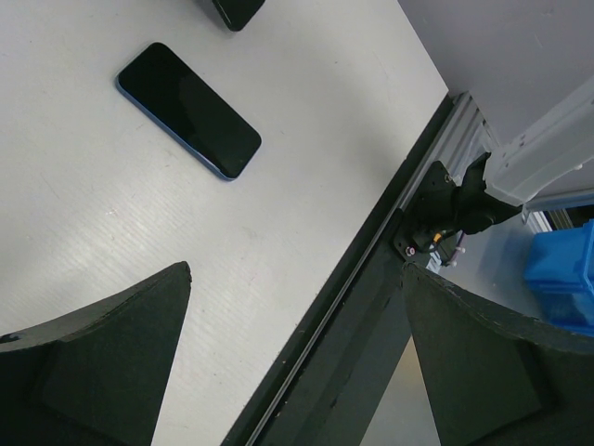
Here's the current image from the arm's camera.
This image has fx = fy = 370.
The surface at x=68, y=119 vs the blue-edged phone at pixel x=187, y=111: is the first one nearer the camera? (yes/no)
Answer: Yes.
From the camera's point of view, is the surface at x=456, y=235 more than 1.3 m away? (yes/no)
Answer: No.
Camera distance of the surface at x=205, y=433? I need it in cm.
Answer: ~34.8 cm.
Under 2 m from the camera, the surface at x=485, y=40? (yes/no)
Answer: Yes.
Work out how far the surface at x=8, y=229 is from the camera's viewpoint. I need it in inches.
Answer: ~10.9 in.
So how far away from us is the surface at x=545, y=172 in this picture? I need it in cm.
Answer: ~38.2 cm.
